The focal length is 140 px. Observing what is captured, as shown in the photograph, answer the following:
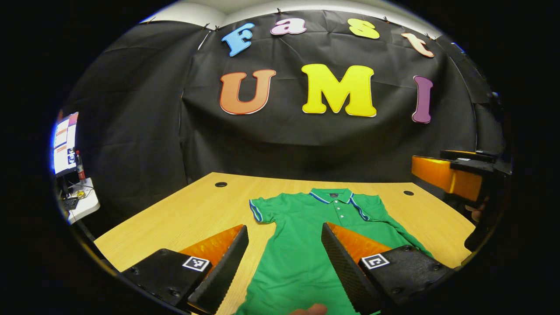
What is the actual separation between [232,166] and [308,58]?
2.403 ft

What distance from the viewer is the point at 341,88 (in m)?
0.504

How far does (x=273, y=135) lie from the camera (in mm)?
610

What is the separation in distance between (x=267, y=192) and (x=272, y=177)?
186mm

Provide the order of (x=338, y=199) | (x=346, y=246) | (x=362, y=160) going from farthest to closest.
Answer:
(x=362, y=160), (x=338, y=199), (x=346, y=246)

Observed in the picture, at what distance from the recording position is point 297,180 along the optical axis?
2.140ft

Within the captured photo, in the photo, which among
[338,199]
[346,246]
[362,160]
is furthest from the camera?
[362,160]

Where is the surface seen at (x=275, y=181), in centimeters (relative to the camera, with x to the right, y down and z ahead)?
(-1.4, 10.9, 59.7)

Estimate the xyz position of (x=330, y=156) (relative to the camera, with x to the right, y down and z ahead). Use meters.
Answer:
(0.227, -0.014, 0.591)

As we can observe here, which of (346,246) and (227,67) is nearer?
(346,246)

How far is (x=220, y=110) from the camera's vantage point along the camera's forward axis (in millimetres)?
617

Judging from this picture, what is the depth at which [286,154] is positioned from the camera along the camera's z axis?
2.081ft

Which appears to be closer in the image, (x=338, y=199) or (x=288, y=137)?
(x=338, y=199)

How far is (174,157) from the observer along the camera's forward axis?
660mm

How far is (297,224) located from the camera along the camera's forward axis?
11.74 inches

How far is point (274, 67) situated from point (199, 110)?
47.2 centimetres

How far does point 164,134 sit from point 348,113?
94.0 cm

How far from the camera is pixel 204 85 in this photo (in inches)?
23.76

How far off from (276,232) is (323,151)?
438mm

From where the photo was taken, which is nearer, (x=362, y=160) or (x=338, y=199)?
(x=338, y=199)

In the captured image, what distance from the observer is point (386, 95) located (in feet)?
1.455

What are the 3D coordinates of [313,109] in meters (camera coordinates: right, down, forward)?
(0.149, -0.244, 0.555)

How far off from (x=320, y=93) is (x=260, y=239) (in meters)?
0.634
